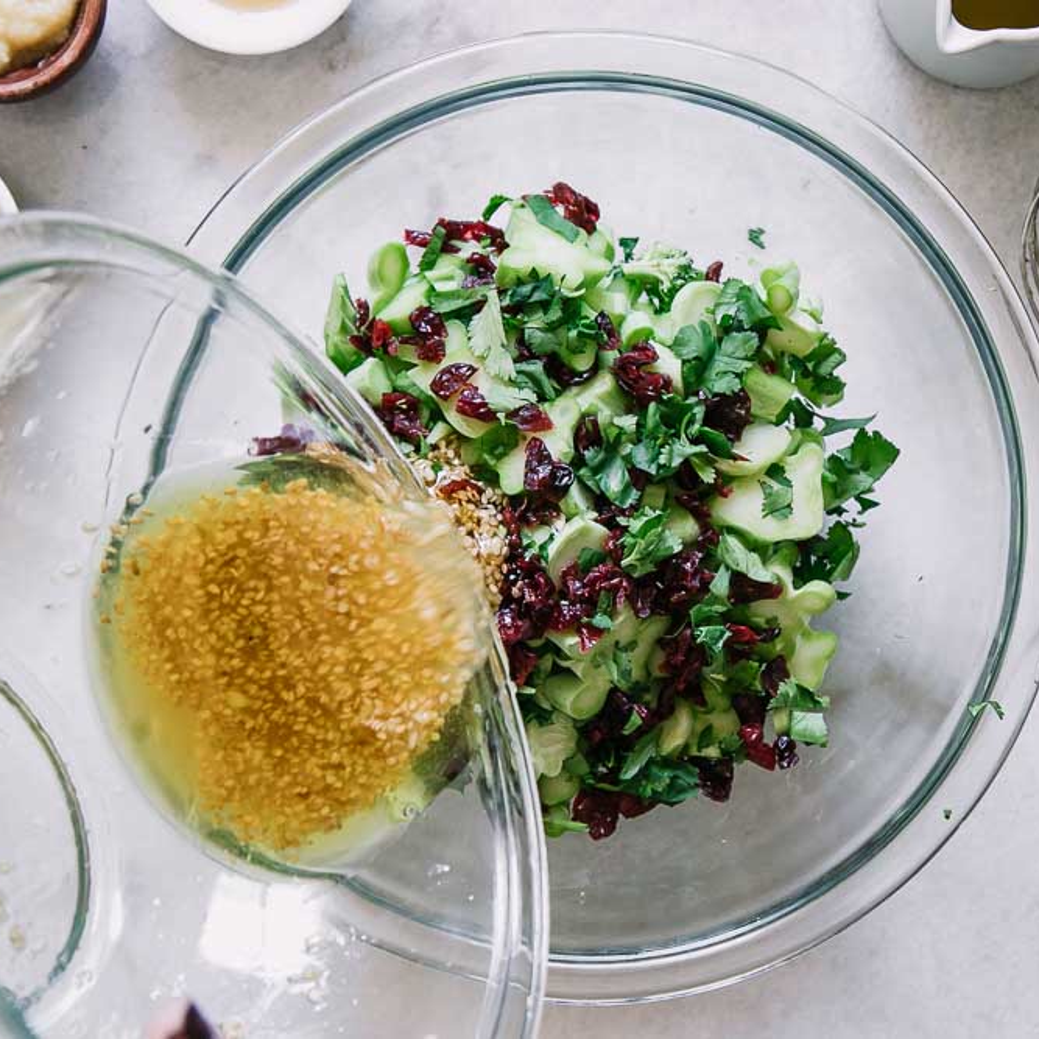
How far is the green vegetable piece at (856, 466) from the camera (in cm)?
53.8
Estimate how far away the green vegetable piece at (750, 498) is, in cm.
52.2
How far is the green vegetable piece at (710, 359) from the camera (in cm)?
52.0
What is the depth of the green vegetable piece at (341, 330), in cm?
53.9
